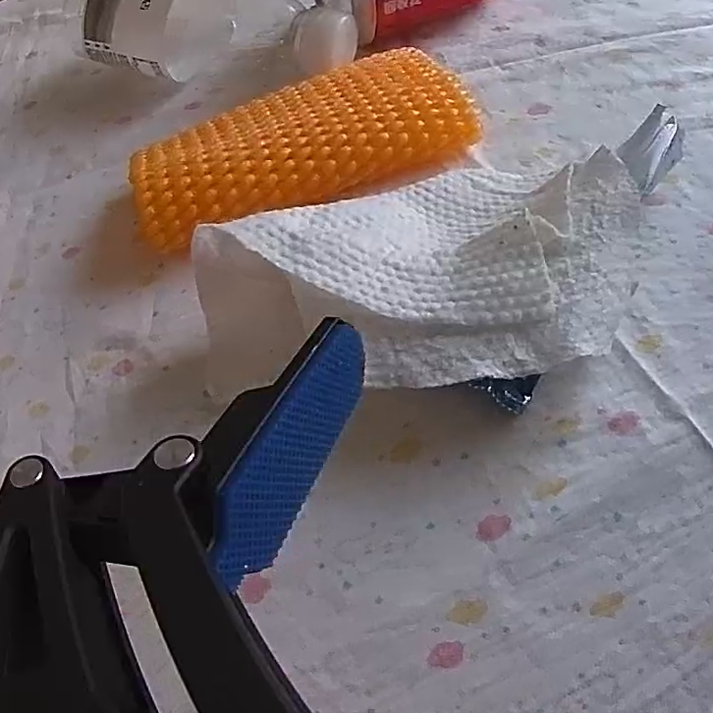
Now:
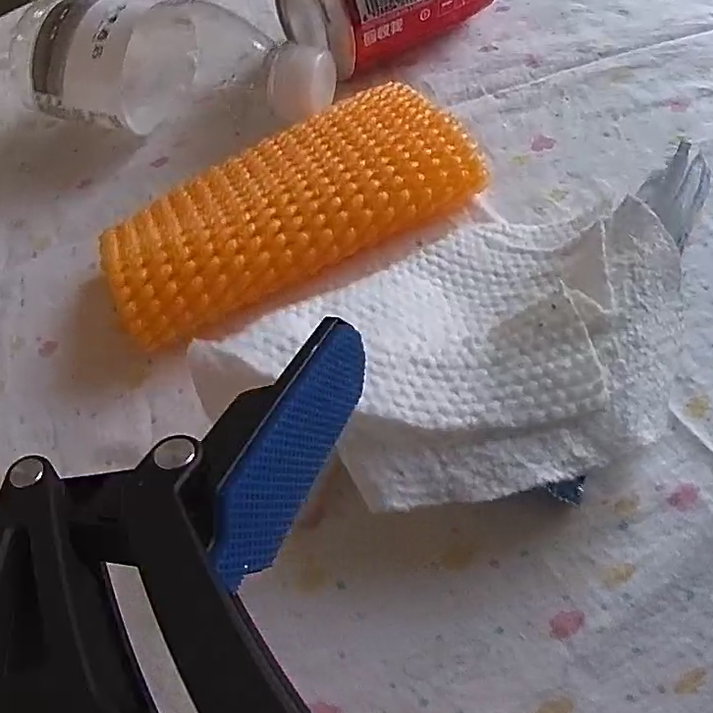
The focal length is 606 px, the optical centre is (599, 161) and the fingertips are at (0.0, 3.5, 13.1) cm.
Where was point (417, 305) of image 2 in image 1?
[398, 223]
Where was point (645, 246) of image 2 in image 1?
[608, 186]
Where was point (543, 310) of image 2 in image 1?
[506, 230]
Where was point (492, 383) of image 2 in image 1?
[451, 287]
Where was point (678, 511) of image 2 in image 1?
[616, 435]
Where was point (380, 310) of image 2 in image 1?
[364, 222]
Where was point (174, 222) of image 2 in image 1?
[198, 145]
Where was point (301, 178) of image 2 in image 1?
[314, 117]
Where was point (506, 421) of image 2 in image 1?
[457, 319]
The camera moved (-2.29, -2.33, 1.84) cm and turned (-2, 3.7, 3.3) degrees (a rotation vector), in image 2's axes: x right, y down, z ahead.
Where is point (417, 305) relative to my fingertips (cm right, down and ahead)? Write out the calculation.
In image 1: (398, 223)
Lens distortion: small
With the camera's turn undone = (398, 223) rotated by (2, -3.7, -3.3) degrees = (358, 216)
Disparity in y = 216 - 305 = -89 px
Pixels from centre = 216 - 161 = 55 px
Depth = (focal length * move down - pixels from centre * move ahead) / disparity = (606 * (-2.33) - 55 * 1.84) / (-89) = (-1411.98 - 101.2) / (-89) = -1513.18 / (-89) = 17.0 cm
Right of the camera: about -5.4 cm
Down from the camera: about 4.3 cm
From the fingertips = (right, down, depth) - fingertips = (-5.4, 4.3, 17.0) - (0.0, 3.5, 13.1) = (-5.4, 0.8, 3.9) cm
Would the fingertips close on that exact spot? no
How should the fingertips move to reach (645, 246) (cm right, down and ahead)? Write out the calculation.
In image 1: (608, 186)
Lens distortion: small
With the camera's turn undone = (608, 186) rotated by (2, -3.7, -3.3) degrees = (570, 165)
Disparity in y = 165 - 246 = -81 px
Pixels from centre = 165 - 161 = 4 px
Depth = (focal length * move down - pixels from centre * move ahead) / disparity = (606 * (-2.33) - 4 * 1.84) / (-81) = (-1411.98 - 7.36) / (-81) = -1419.34 / (-81) = 17.5 cm
Right of the camera = (x - centre x) * depth / focal length = (645 - 599) * 17.5 / 606 = 1.3 cm
Down from the camera = (y - centre y) * depth / focal length = (246 - 161) * 17.5 / 606 = 2.5 cm
From the fingertips = (right, down, depth) - fingertips = (1.3, 2.5, 17.5) - (0.0, 3.5, 13.1) = (1.3, -1.0, 4.4) cm
Would the fingertips close on that exact spot? no
